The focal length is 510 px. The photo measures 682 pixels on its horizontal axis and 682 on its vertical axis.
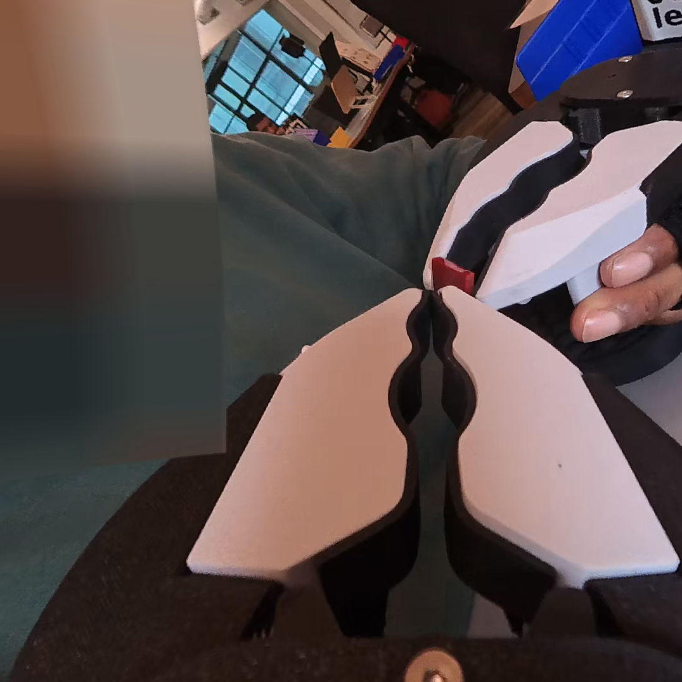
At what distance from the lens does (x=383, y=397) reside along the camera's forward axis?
0.299 feet

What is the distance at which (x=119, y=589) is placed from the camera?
6.9 centimetres

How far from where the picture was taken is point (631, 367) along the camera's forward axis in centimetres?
25.3

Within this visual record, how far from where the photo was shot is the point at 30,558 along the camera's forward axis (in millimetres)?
242

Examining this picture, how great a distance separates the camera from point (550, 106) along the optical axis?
0.650 feet

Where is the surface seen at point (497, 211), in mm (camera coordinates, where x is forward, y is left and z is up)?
(164, -55, 44)

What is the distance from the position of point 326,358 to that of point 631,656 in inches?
2.75

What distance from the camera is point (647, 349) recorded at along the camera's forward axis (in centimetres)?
24.3

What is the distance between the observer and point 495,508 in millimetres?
69

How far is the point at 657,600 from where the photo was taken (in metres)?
0.055

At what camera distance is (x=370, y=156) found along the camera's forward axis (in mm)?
424

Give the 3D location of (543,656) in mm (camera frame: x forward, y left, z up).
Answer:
(50, -21, -32)

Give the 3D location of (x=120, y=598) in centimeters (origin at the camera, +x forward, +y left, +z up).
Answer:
(6.8, 2.4, -3.0)
